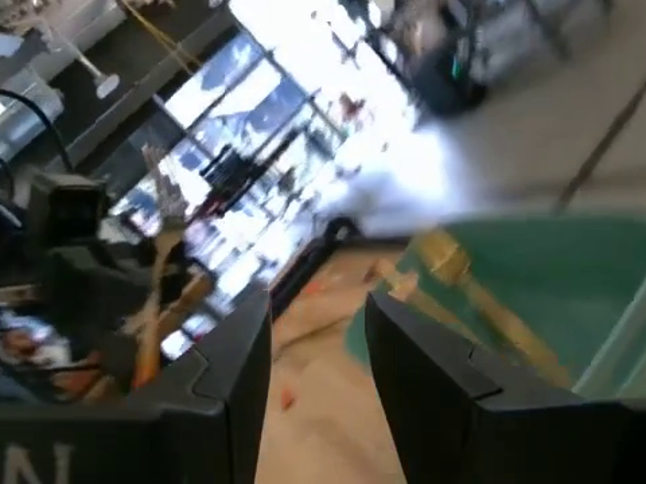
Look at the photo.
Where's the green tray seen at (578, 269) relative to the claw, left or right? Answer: Right
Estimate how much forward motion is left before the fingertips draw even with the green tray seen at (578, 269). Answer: 167 mm
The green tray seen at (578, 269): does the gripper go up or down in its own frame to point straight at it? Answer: Down
